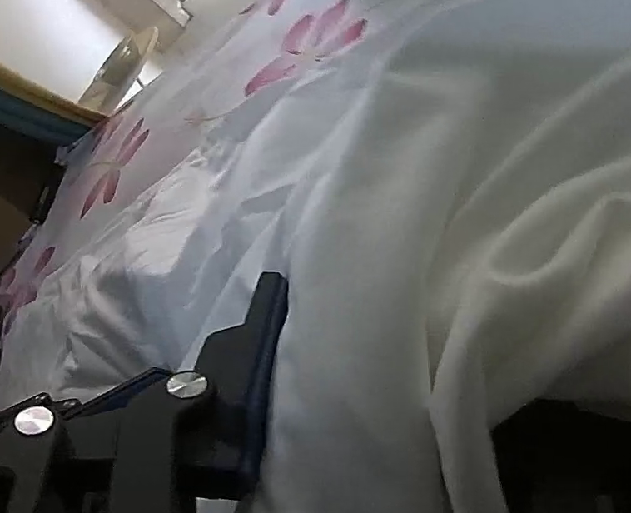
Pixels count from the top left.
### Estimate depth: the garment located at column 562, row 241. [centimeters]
8.2

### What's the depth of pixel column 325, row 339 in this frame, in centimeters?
8.6

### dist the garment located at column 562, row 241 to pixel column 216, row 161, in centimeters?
24.9

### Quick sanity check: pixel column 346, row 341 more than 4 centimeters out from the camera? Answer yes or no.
yes

